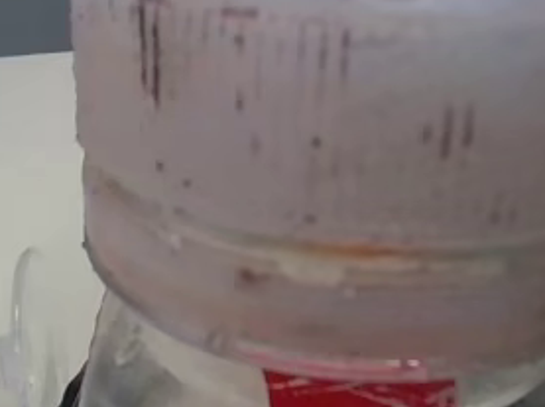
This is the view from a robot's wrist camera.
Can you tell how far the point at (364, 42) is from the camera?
5.7 cm
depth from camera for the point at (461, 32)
5.6 cm
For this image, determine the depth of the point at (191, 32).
6.0 cm
